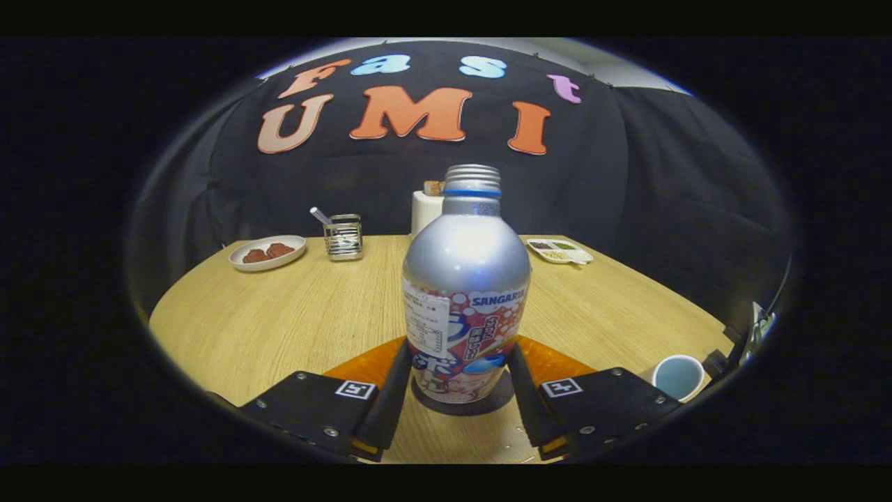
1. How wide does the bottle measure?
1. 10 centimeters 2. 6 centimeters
2
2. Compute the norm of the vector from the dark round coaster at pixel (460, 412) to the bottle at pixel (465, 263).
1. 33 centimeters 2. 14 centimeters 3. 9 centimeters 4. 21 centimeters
2
